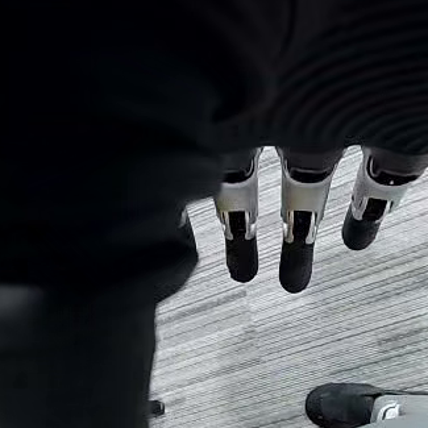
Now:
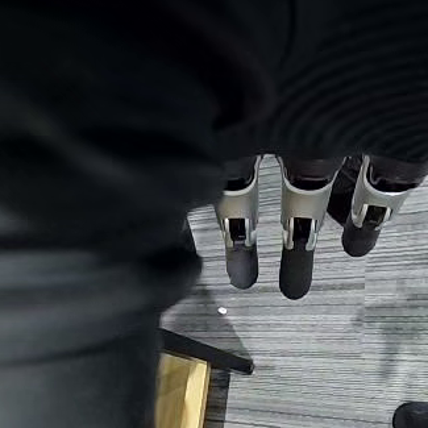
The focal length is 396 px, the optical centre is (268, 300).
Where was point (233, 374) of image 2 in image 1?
[148, 419]
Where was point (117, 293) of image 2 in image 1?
on the gripper
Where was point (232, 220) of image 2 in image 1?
on the gripper
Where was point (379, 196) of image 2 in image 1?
on the gripper
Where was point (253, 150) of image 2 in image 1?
on the gripper
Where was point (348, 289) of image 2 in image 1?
[234, 300]
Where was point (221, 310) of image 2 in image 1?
hidden
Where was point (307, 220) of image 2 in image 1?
on the gripper
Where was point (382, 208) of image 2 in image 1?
on the gripper
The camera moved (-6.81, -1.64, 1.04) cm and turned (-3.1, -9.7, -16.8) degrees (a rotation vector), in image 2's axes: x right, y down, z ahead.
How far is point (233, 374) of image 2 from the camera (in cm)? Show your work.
Same point in image 1: (148, 419)
Lens distortion: small
Without the rotation = (148, 419) rotated by (3.1, 9.7, 16.8) degrees = (194, 364)
Parallax in x = 194 - 233 = -39 px
Pixels from centre = 194 - 268 = -74 px
Depth = (focal length · move right - pixels from centre · move ahead) / parallax = (396 · (-6.81) - (-74) · 1.04) / (-39) = (-2696.76 - (-76.96)) / (-39) = -2619.8 / (-39) = 67.2 cm
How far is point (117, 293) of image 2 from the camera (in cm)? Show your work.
Same point in image 1: it moves with the camera, so can't triangulate
Estimated depth ≈ 5.0 cm
